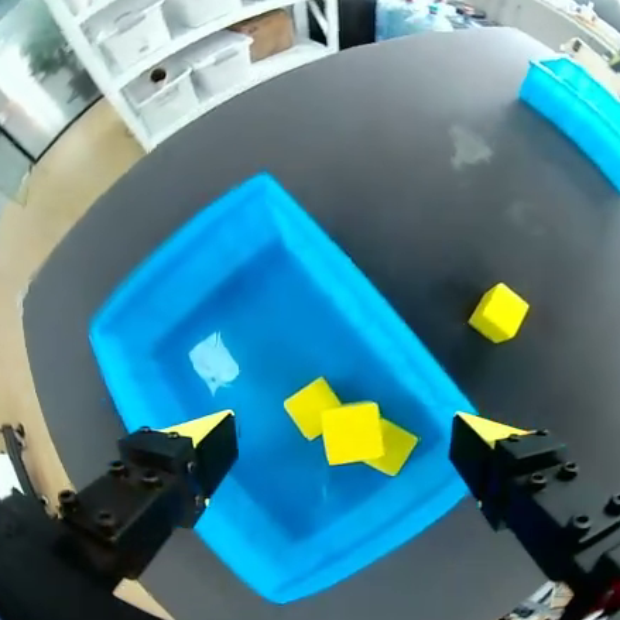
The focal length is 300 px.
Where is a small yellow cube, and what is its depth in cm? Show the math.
Location: (305, 407)
Endpoints: (295, 422), (335, 394)
Size in pixels = √((335 - 295)² + (422 - 394)²) = 49 px
True size ≈ 3.1 cm
Depth = focal length · true size / size in pixels = 300 · 3.1 / 49 = 19.0 cm
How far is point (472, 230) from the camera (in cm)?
24.1
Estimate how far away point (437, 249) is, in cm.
23.7
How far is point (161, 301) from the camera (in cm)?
19.4
